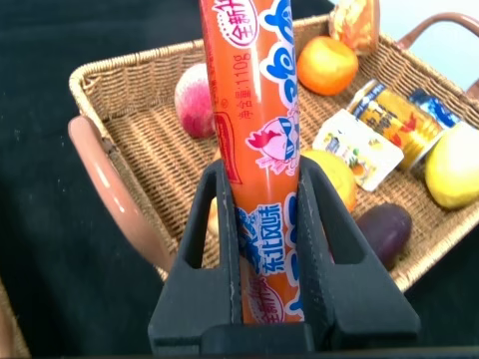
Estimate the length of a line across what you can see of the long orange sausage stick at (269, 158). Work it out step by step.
Real span ~ 2.4 cm
Opposite edges: (225, 163), (299, 156)
Span in pixels = sqrt((299 - 225)**2 + (163 - 156)**2) = 74 px
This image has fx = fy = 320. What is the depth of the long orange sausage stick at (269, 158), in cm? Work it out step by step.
Distance = focal length * real span / span in pixels = 320 * 2.4 / 74 = 10.4 cm
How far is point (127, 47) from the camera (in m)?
0.430
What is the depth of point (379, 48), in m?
0.435
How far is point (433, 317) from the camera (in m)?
0.273
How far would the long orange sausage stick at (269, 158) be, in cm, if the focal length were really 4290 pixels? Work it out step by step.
Distance = focal length * real span / span in pixels = 4290 * 2.4 / 74 = 139.1 cm
